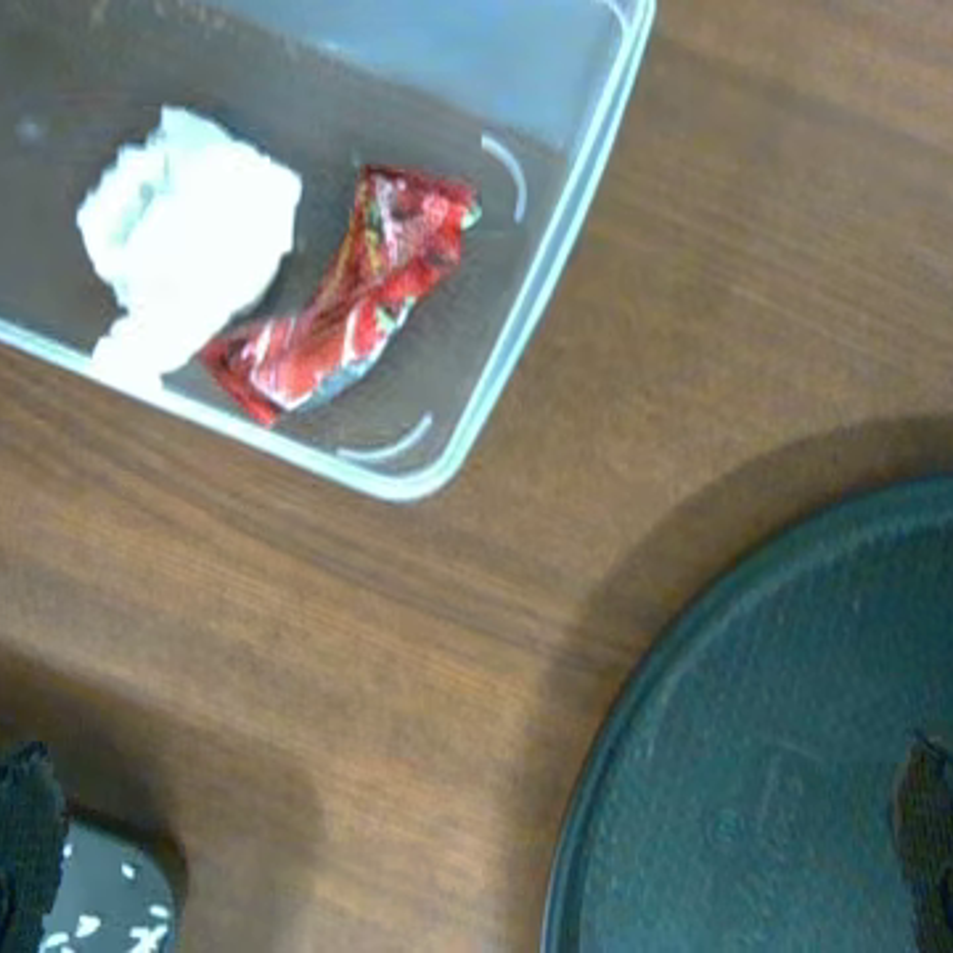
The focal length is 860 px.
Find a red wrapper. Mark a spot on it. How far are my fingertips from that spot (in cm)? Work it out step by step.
Where the fingertips would meet: pixel (475, 782), depth ≈ 9.5 cm
Red wrapper: pixel (342, 334), depth ≈ 29.6 cm
Forward = object depth − fingertip depth = 29.6 − 9.5 = 20.1 cm
Right of the fingertips ≈ -4.8 cm
Down from the fingertips ≈ -8.3 cm
Distance = √(forward² + right² + down²) = √(20.1² + (-4.8)² + (-8.3)²) = 22.3 cm
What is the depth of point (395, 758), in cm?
31.1
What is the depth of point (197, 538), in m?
0.32
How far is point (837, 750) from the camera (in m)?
0.31
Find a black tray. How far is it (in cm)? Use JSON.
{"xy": [125, 909], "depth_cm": 28.8}
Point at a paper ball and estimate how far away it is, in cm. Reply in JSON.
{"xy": [186, 226], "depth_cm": 30.8}
